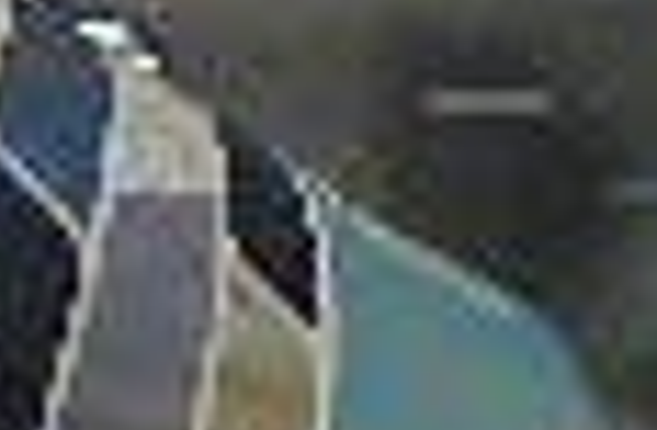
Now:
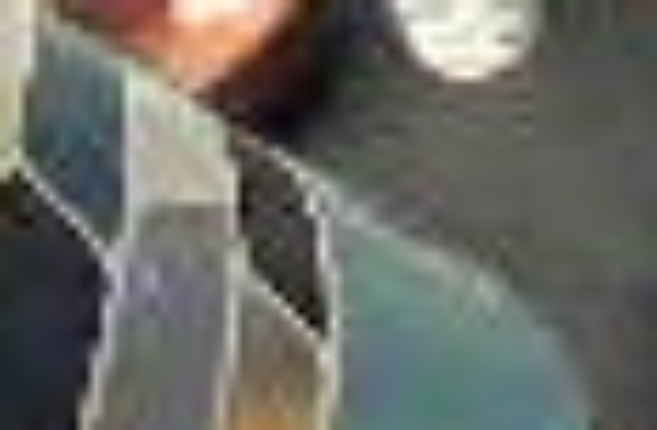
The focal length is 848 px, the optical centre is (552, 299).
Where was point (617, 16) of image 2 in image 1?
out of view
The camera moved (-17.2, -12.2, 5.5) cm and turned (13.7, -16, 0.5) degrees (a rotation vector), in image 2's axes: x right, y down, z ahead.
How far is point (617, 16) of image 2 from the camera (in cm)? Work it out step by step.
Same point in image 1: out of view, so can't triangulate
Depth ≈ 47.6 cm
